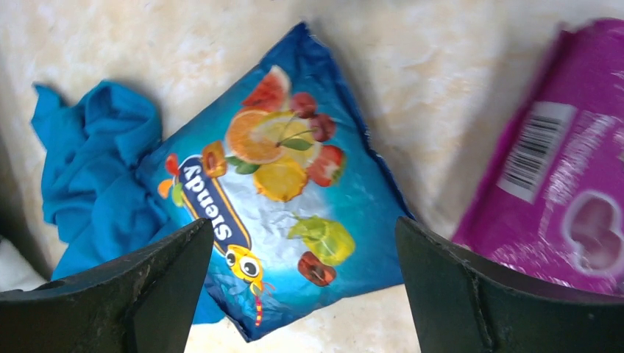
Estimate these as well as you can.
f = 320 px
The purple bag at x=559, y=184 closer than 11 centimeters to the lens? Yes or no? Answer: no
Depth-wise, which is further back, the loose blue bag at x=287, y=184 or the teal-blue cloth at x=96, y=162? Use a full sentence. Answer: Between the loose blue bag at x=287, y=184 and the teal-blue cloth at x=96, y=162, the more distant from the lens is the teal-blue cloth.
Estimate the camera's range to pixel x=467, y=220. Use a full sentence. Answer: Relative to the camera, pixel x=467, y=220 sits at a depth of 18.7 centimeters.
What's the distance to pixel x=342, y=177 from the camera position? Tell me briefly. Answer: Pixel x=342, y=177 lies at roughly 21.8 centimeters from the camera.
